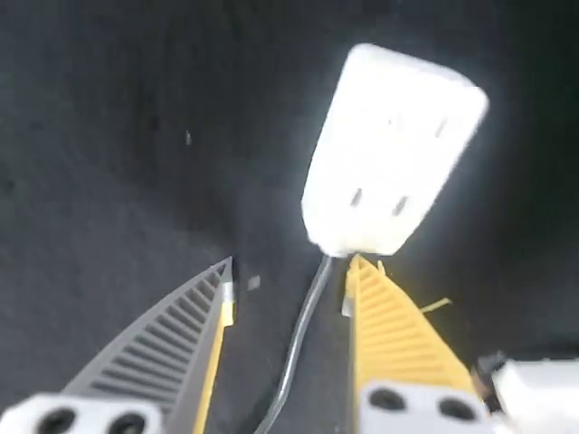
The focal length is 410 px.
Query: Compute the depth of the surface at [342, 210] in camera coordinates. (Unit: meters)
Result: 0.120
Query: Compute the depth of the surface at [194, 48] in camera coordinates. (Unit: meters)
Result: 0.103
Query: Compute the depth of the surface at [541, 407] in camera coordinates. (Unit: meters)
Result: 0.151
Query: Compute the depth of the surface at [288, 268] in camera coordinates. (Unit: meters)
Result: 0.133
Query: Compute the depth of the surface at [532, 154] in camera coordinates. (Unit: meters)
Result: 0.119
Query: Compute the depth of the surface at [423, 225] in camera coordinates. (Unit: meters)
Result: 0.128
